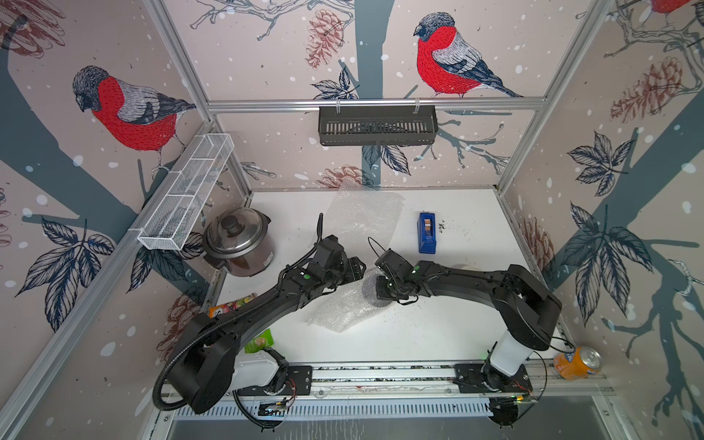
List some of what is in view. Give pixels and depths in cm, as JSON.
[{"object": "blue tape dispenser", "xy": [426, 224], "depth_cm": 101.9}, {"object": "small circuit board", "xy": [276, 409], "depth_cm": 71.8}, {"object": "black hanging wire basket", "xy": [351, 127], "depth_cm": 108.3}, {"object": "aluminium mounting rail", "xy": [348, 381], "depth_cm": 76.1}, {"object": "steel rice cooker", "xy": [238, 241], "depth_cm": 87.0}]
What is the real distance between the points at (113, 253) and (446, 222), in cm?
105.1
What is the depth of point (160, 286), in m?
0.78
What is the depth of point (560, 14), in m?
0.76
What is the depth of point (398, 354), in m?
0.80
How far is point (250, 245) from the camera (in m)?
0.84
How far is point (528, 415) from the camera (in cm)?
69.9
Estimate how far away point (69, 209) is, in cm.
52.9
